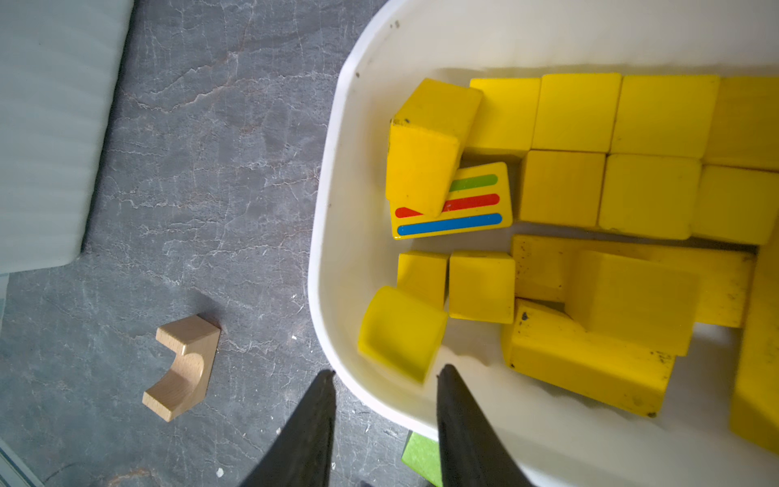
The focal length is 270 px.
Jaw opening for the yellow block near 434,119 in mm?
roughly 30 mm

How far does the yellow block near 434,119 lie from the point of view of this shot in mm?
roughly 111 mm

